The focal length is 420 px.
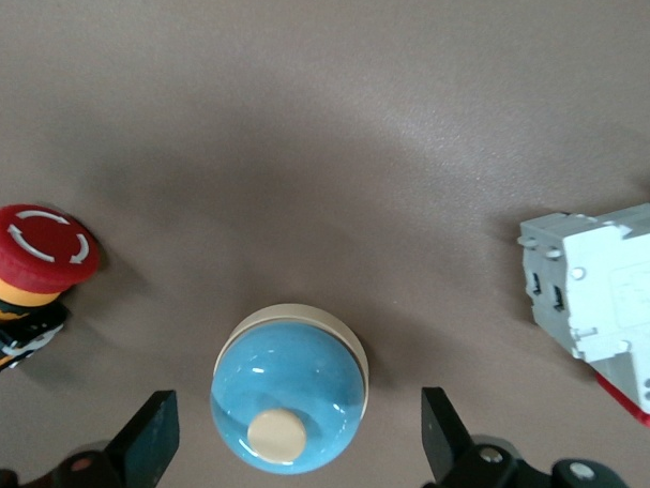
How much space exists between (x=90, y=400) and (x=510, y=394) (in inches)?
7.21

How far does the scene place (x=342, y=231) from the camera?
0.531 feet

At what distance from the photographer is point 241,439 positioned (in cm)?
14.4

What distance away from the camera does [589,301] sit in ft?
0.415

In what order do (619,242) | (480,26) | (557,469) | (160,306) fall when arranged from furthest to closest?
(160,306) → (480,26) → (619,242) → (557,469)

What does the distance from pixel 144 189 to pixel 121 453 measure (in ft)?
0.314

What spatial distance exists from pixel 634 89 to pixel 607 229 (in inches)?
2.36

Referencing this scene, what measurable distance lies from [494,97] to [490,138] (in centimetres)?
1.4

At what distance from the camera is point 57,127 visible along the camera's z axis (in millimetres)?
162

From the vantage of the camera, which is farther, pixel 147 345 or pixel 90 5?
pixel 147 345

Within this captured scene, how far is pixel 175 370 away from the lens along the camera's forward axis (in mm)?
179

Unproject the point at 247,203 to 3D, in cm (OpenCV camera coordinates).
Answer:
(-3.0, -1.6, 16.3)

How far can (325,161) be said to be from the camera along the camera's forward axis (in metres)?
0.157

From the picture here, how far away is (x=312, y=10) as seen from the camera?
5.79 inches

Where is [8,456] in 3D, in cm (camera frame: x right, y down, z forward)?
(-14.9, 10.0, 19.4)

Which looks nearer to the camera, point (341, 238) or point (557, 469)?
point (557, 469)

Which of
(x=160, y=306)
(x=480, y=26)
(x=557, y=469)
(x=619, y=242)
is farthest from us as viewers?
(x=160, y=306)

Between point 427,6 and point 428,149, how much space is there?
4.9 cm

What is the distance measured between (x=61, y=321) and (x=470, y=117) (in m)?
0.183

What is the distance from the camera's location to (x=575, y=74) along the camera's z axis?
0.145m

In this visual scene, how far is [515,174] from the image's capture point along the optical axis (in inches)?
6.02

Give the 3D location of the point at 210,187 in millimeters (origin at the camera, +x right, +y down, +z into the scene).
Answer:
(-45, -22, 162)

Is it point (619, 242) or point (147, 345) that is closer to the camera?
point (619, 242)
